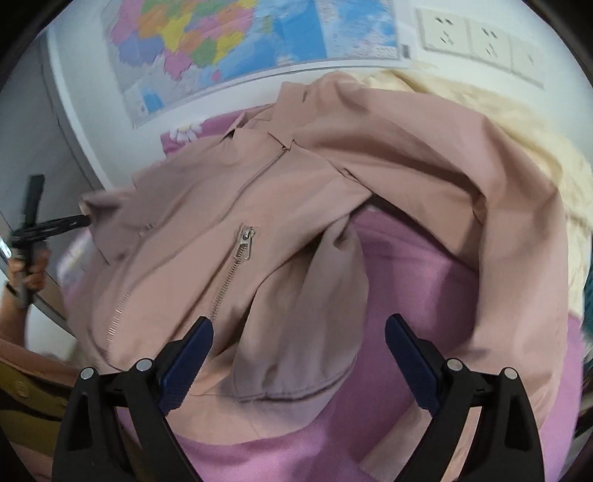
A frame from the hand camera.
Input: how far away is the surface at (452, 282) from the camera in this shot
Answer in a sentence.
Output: It's about 154 mm away.
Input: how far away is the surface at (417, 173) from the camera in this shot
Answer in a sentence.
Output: It's about 181 mm away.
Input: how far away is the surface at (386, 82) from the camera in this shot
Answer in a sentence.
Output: It's about 230 mm away.
